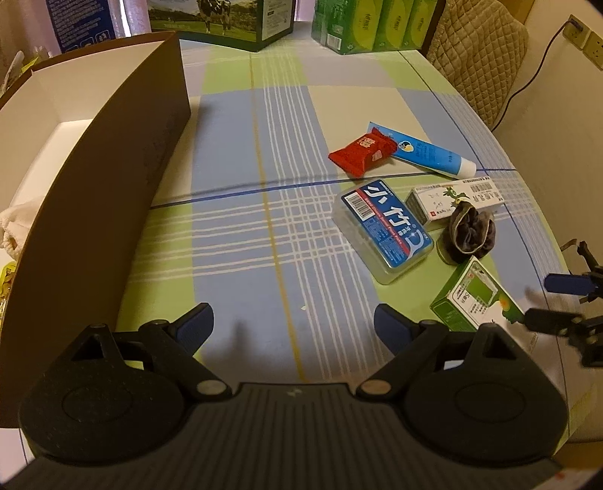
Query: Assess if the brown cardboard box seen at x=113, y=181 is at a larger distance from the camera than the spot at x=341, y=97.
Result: nope
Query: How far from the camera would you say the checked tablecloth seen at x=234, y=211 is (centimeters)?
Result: 25.0
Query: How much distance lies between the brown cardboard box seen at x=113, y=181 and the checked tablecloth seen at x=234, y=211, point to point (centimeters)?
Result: 11.2
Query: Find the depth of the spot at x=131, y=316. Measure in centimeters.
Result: 19.6
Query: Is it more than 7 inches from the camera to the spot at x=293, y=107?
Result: yep
